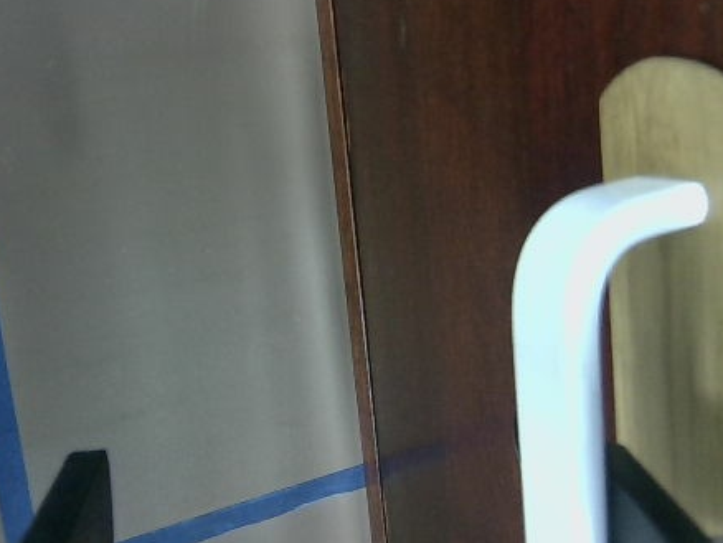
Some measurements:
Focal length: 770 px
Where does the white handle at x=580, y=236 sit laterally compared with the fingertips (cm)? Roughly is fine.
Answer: Looks like 4 cm to the right.
